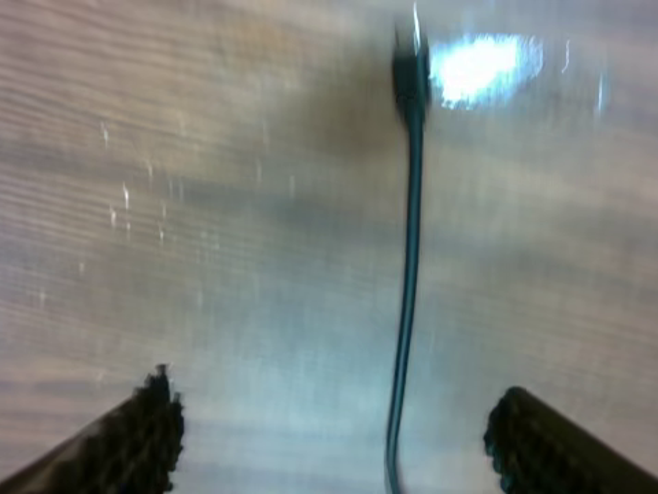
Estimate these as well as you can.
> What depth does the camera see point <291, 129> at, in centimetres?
15.5
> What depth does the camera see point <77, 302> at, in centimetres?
18.8
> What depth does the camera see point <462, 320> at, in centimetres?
16.5
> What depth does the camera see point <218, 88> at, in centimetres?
15.4
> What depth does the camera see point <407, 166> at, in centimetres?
15.2
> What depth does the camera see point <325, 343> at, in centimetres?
17.6
